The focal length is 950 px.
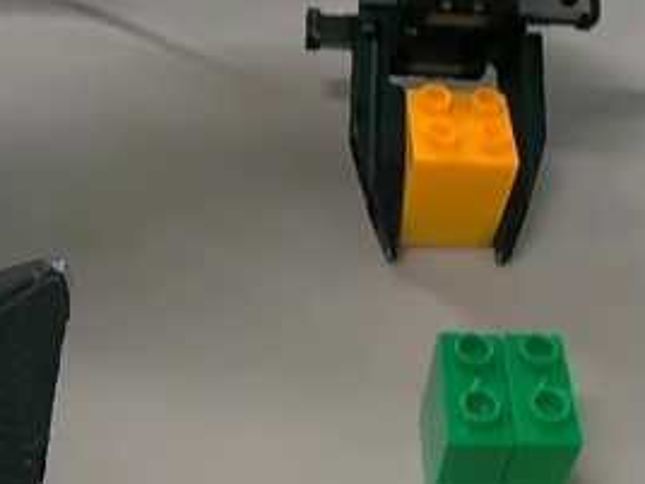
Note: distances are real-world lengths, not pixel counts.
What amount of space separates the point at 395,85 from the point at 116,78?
0.111 metres

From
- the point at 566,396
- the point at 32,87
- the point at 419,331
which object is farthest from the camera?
the point at 32,87

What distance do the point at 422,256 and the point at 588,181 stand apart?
0.225 ft

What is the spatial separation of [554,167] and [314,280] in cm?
9.7

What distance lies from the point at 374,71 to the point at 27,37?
0.147 metres

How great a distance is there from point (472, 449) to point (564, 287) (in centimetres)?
9.1

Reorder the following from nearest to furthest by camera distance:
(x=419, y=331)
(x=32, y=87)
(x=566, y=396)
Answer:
1. (x=566, y=396)
2. (x=419, y=331)
3. (x=32, y=87)

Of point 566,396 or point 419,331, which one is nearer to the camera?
point 566,396

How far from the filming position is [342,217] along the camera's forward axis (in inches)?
11.85

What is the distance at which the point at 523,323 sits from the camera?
0.905 ft

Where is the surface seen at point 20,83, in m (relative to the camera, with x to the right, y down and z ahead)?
(-0.108, -0.057, 0.340)

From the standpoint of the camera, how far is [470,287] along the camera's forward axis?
0.284 m

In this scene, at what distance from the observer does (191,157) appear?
12.45 inches

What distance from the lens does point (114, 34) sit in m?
0.362

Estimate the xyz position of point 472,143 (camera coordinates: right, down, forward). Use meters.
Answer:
(0.043, -0.028, 0.272)

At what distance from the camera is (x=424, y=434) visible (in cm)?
24.4

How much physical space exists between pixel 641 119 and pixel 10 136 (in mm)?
221

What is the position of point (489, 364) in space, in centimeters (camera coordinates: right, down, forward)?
(3.8, 2.8, 22.0)

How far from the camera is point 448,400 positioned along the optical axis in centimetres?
21.5

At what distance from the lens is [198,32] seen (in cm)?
36.4

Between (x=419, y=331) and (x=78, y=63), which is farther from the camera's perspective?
(x=78, y=63)

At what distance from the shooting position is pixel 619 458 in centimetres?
24.7
